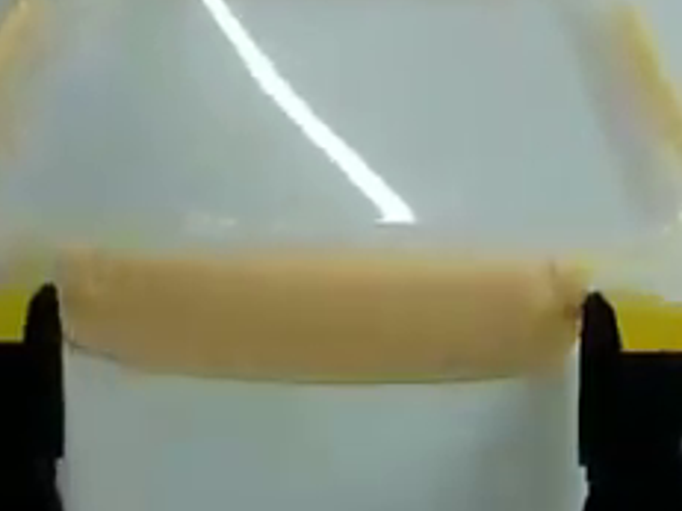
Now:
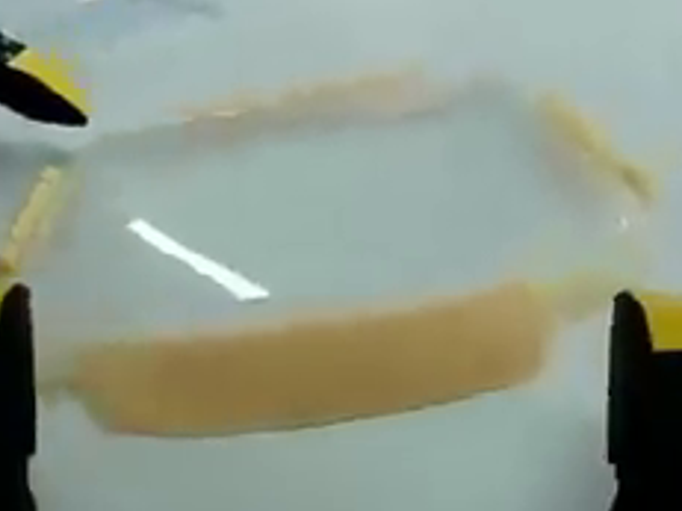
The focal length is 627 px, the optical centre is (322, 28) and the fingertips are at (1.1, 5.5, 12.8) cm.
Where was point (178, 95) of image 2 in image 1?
out of view
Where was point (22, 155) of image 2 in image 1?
out of view
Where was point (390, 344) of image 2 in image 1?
[380, 306]
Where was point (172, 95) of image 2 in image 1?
out of view
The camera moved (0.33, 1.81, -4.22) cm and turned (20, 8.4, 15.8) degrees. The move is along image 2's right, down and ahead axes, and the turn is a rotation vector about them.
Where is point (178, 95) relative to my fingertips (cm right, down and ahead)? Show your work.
In image 1: out of view, so can't triangulate
Depth by eye ~ 32.4 cm
Right of the camera ~ -7.6 cm
Down from the camera ~ 3.6 cm
Offset = (right, down, depth) - fingertips = (-7.6, 3.6, 32.4) - (1.1, 5.5, 12.8) = (-8.7, -1.9, 19.6) cm
Between the fingers? no
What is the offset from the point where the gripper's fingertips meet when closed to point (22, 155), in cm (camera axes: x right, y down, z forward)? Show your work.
In image 1: out of view, so can't triangulate
Depth by eye ~ 27.7 cm
Right of the camera ~ -14.7 cm
Down from the camera ~ 6.2 cm
Offset = (right, down, depth) - fingertips = (-14.7, 6.2, 27.7) - (1.1, 5.5, 12.8) = (-15.8, 0.7, 14.9) cm
Between the fingers? no
